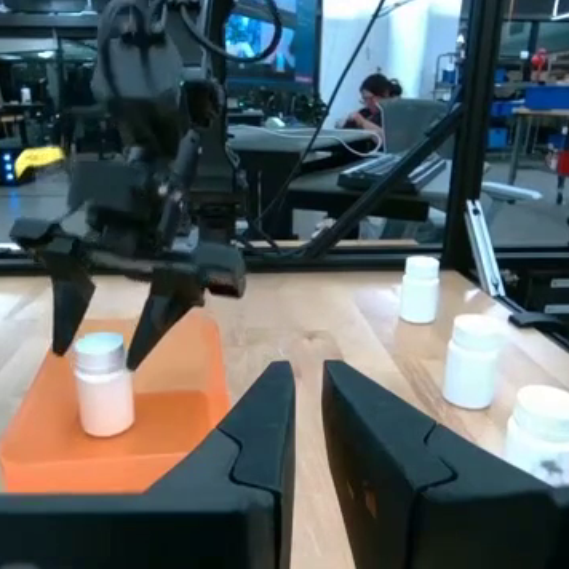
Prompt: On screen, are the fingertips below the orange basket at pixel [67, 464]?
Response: No.

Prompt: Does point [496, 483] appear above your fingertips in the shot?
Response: No.

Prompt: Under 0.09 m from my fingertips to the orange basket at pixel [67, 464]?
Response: No.

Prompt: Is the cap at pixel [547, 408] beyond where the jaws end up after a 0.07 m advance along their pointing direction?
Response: Yes.

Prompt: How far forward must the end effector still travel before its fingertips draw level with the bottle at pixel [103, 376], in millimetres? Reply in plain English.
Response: The forward offset of the bottle at pixel [103, 376] from the gripper's fingertips along the approach axis is 234 mm.

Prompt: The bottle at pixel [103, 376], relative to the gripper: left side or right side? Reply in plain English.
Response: To line up with the bottle at pixel [103, 376], the gripper must shift left.

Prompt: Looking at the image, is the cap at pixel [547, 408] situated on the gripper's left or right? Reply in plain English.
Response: To grasp the cap at pixel [547, 408], the jaws have to slide right.

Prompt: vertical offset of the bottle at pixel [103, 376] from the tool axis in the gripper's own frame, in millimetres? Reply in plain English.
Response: The up/down move of the end effector in its own frame that lines it up with the bottle at pixel [103, 376] is 135 mm down.

